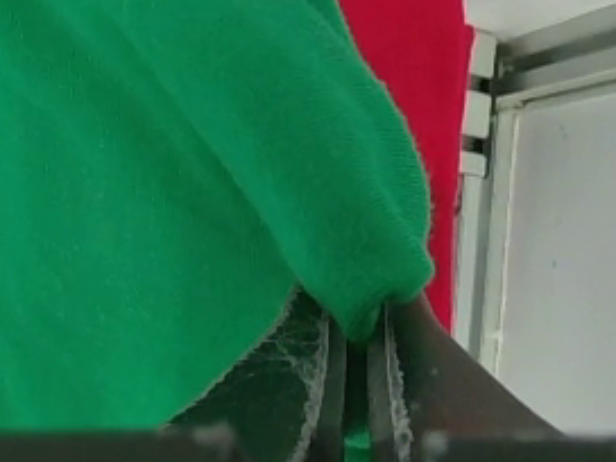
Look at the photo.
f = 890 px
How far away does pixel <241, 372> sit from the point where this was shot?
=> 9.8 cm
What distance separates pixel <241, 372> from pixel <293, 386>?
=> 0.7 cm
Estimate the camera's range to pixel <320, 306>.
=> 11.9 cm
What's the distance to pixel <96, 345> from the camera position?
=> 18.5 cm
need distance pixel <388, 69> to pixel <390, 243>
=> 22.3 cm
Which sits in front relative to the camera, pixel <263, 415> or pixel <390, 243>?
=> pixel <263, 415>
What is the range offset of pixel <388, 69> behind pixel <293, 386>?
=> 24.4 cm
